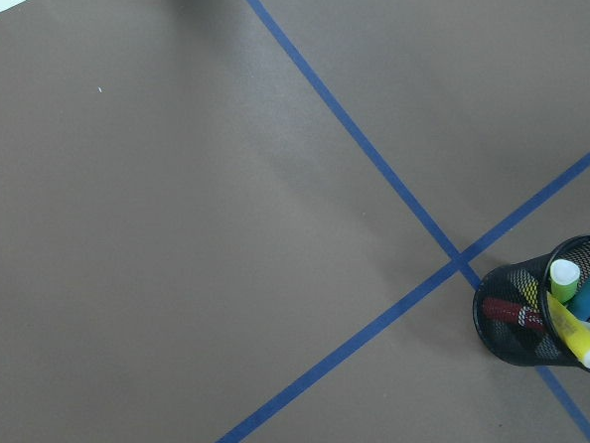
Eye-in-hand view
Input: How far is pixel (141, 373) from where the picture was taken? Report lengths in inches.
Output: Approx. 13.4 inches.
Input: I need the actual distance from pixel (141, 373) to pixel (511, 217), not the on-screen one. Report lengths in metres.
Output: Approx. 0.328 metres.
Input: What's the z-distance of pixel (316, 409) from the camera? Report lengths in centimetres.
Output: Approx. 34.4 centimetres.
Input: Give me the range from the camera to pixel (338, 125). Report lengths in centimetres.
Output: Approx. 40.7 centimetres.
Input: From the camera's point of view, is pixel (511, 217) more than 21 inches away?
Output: Nope.
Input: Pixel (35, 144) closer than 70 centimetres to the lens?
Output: Yep.
